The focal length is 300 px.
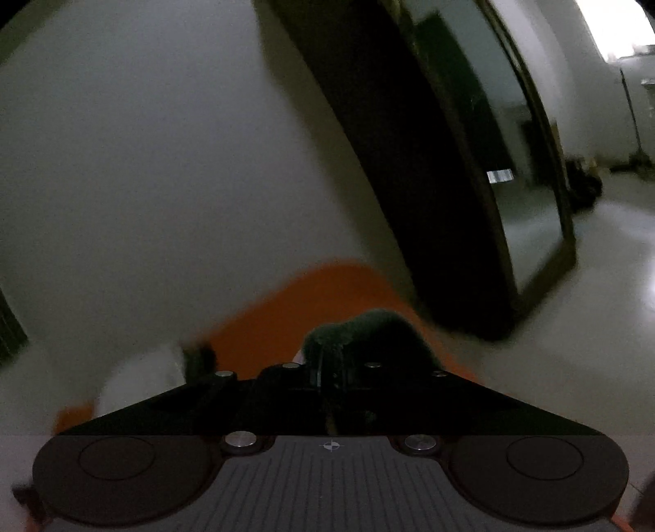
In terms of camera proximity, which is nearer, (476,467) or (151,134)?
(476,467)

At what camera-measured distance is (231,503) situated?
0.130ft

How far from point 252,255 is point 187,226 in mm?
269

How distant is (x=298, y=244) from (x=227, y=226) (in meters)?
0.277

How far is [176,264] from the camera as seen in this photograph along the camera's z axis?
1015mm

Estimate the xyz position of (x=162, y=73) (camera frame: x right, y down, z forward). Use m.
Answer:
(-0.636, -0.777, 0.795)

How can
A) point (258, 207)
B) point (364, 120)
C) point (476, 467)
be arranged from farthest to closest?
point (258, 207) > point (364, 120) > point (476, 467)

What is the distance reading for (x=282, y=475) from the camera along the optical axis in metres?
0.048

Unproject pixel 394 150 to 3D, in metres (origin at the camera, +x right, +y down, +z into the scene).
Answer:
(0.177, -0.382, 0.809)

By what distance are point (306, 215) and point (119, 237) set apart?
72.7 centimetres

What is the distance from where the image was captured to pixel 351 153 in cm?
111.6

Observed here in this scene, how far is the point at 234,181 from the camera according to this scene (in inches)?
39.80

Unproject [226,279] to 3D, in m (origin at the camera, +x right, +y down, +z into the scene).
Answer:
(-0.401, -0.013, 1.090)

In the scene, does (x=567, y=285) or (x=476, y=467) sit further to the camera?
(x=567, y=285)

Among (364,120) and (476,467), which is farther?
(364,120)

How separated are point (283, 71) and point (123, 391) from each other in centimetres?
116.6

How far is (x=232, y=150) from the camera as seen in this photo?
0.978 m

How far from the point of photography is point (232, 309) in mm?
1120

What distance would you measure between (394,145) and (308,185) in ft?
1.345

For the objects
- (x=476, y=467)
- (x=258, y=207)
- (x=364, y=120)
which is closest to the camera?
(x=476, y=467)

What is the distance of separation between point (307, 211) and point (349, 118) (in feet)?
1.266

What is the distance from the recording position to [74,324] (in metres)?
0.917

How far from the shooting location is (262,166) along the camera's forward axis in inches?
40.54
